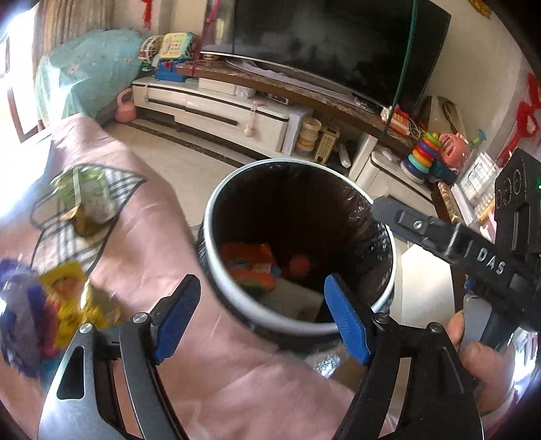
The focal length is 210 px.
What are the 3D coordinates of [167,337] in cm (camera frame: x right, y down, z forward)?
(-3.7, 4.6, 6.7)

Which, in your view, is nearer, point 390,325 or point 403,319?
point 390,325

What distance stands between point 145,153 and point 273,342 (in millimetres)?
1200

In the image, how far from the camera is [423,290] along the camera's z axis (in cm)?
50.3

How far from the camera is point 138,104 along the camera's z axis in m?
1.126

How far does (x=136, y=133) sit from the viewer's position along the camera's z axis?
112.3 centimetres

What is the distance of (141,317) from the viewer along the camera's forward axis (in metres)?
0.069

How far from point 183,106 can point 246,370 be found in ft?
4.101

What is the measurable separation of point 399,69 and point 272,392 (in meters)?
1.128

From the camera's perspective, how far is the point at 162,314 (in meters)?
0.073

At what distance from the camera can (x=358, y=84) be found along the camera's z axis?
0.749 m

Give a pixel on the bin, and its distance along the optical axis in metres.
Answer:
[216,264], 0.152 metres

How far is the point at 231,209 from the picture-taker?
0.225 meters

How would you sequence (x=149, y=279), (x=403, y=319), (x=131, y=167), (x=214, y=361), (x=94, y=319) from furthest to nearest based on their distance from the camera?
1. (x=403, y=319)
2. (x=131, y=167)
3. (x=149, y=279)
4. (x=214, y=361)
5. (x=94, y=319)

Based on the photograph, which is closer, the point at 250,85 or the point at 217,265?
the point at 217,265

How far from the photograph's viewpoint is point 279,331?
0.141 meters

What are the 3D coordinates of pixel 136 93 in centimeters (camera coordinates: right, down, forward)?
(-86.9, -89.8, 106.7)

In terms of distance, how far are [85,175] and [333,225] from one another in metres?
0.347
